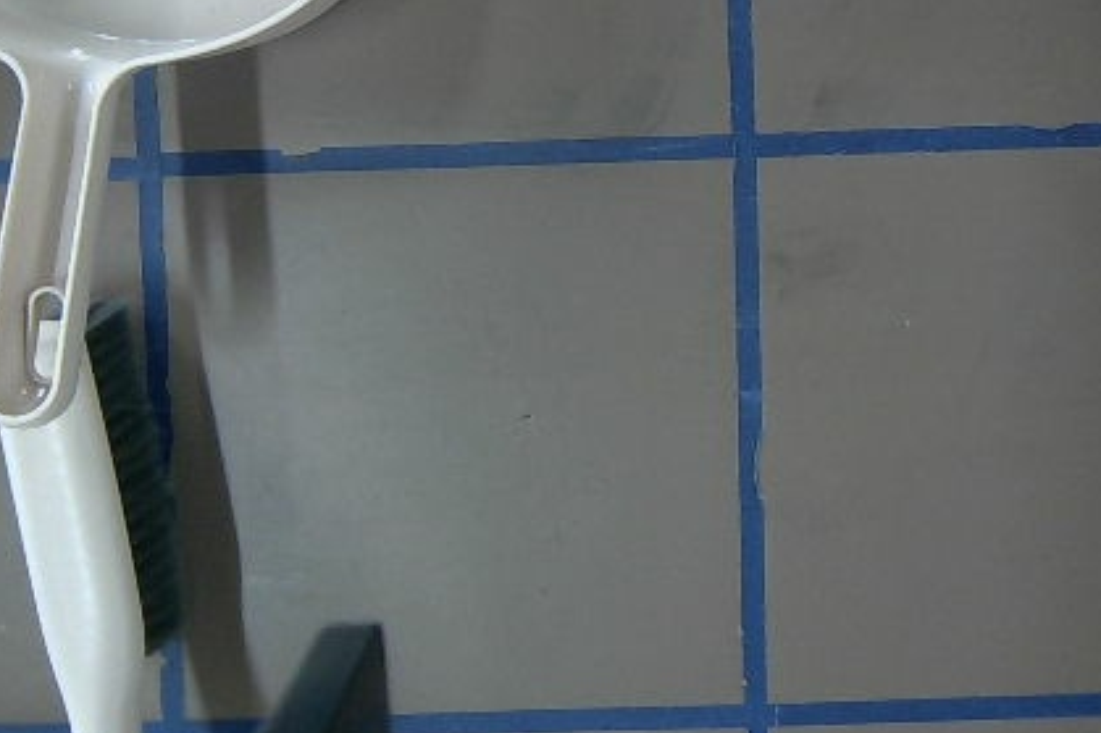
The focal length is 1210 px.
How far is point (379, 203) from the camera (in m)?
0.499
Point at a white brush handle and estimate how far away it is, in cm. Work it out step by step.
Location: (59, 461)
Endpoints: (35, 597), (133, 577)
Span in pixels = √((133 - 35)² + (597 - 577)²) = 100 px
True span ≈ 3.7 cm
Distance = focal length × true span / span in pixels = 1210 × 3.7 / 100 = 44.8 cm
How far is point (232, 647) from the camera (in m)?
0.508
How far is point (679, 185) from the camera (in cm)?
49.7
